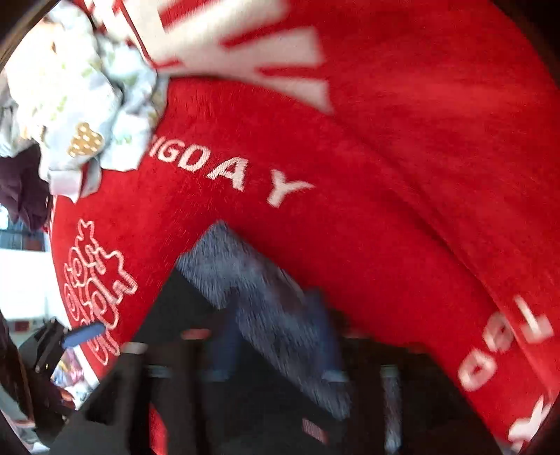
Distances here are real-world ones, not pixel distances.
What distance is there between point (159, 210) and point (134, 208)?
0.038m

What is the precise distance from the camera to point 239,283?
125 mm

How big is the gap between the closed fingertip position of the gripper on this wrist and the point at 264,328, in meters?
0.020

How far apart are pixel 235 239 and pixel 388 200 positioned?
0.097m

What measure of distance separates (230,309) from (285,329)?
1.48 inches

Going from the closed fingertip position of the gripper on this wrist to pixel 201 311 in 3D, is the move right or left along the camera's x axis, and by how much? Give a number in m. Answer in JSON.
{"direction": "left", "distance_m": 0.048}

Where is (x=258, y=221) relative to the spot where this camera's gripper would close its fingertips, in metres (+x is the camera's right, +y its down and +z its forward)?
(-0.012, -0.047, 0.009)

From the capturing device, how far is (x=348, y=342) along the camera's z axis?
0.248ft

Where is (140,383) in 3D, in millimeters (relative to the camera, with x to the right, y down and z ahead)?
(-47, 51, 51)

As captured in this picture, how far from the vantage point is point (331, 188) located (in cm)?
12.9

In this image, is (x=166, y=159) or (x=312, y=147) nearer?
(x=312, y=147)

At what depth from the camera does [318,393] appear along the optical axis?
3.89 inches

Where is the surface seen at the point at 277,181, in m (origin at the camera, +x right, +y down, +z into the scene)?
(0.002, -0.038, 0.139)

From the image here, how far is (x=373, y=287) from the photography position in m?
0.114

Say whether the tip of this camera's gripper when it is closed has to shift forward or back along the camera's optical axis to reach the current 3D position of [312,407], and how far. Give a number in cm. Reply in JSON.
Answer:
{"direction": "back", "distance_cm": 3.1}

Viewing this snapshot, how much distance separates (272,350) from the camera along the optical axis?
115 mm

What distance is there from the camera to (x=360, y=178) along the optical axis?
0.121 meters

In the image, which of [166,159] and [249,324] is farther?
[166,159]

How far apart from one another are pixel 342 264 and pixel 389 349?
5.9 centimetres

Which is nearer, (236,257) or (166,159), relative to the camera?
(236,257)

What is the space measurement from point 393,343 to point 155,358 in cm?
12.6

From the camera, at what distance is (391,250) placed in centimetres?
11.4

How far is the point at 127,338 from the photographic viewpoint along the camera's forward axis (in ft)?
0.508

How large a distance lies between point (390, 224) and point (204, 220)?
0.408ft

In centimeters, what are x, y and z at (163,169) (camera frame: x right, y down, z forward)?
(-10.0, -6.2, 16.8)
